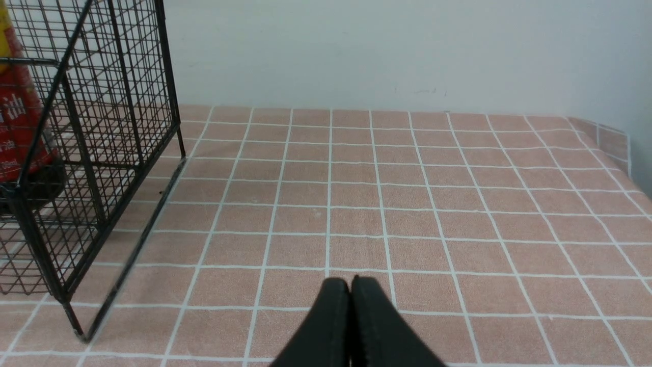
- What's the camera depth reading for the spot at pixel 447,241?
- Around 38.5 cm.
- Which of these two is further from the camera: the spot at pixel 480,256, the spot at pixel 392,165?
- The spot at pixel 392,165.
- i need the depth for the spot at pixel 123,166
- Around 39.5 cm.
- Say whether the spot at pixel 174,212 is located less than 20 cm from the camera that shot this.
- No.
